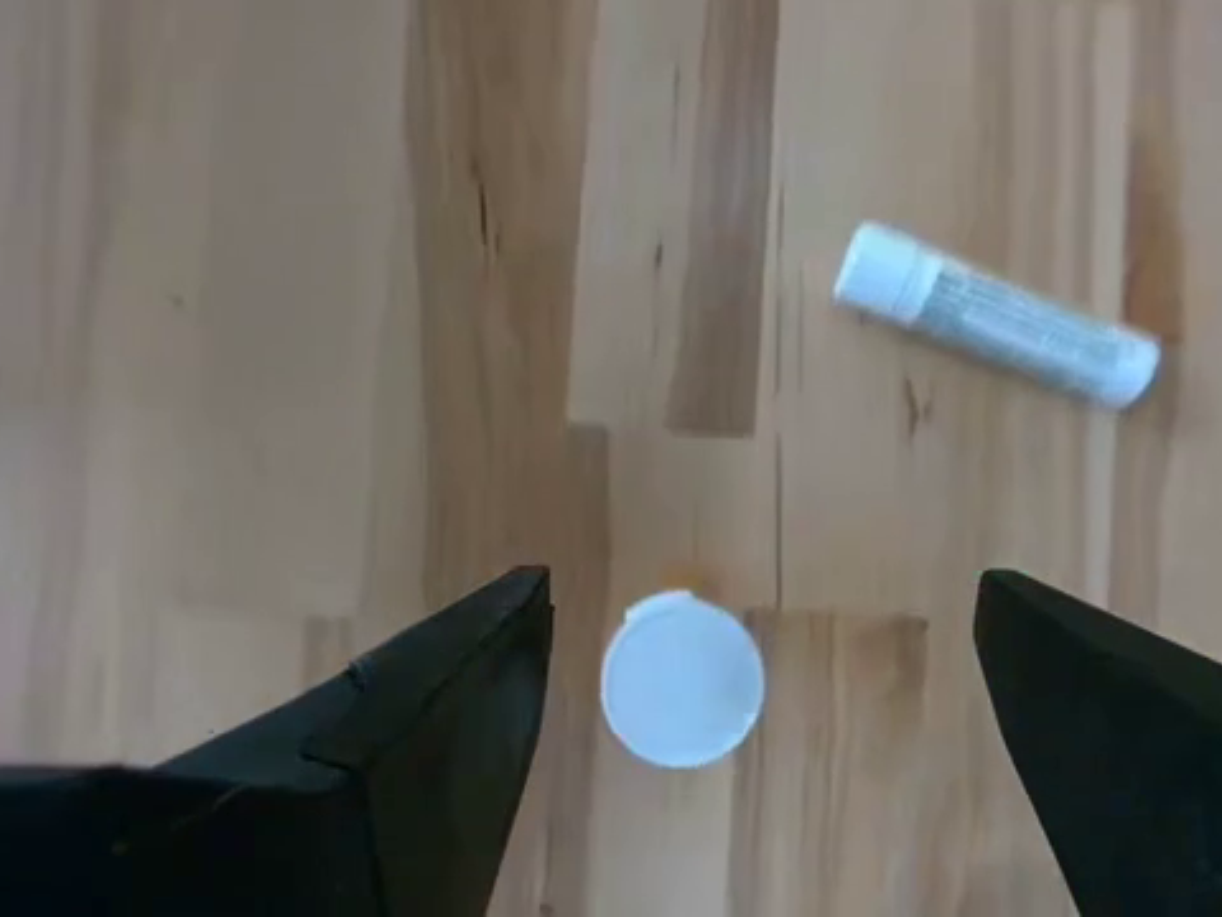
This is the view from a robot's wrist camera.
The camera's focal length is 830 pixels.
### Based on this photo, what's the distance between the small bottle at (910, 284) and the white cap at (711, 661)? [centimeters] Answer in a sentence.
The straight-line distance between the small bottle at (910, 284) and the white cap at (711, 661) is 10 cm.

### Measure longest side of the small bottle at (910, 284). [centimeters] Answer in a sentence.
The estimated length of the small bottle at (910, 284) is 7 cm.

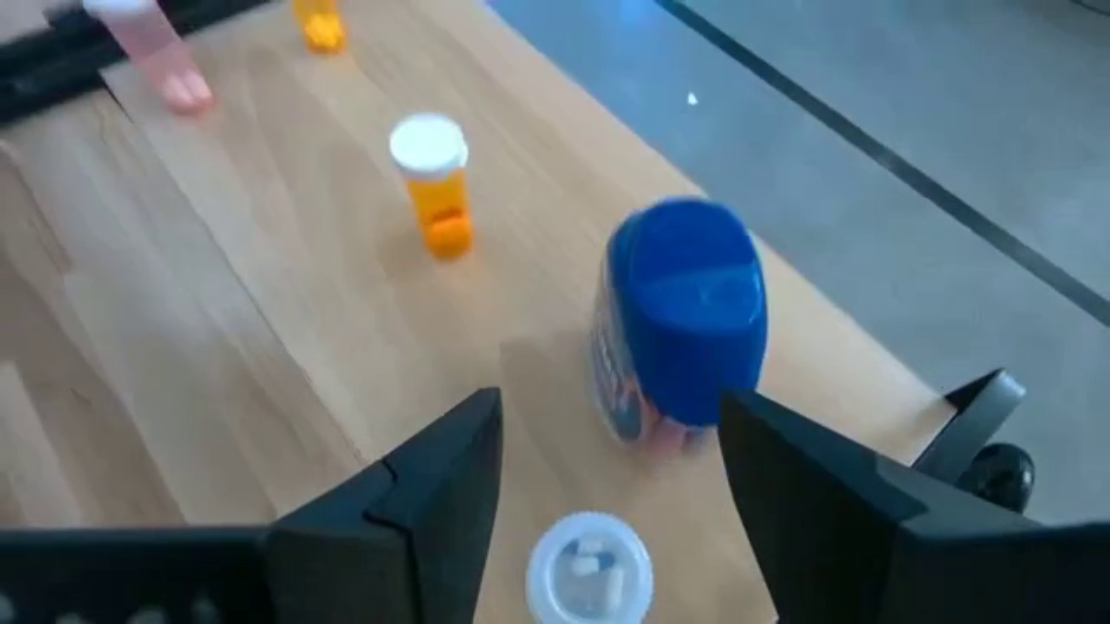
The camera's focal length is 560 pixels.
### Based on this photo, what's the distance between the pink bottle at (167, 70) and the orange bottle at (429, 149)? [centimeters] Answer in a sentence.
The straight-line distance between the pink bottle at (167, 70) and the orange bottle at (429, 149) is 17 cm.

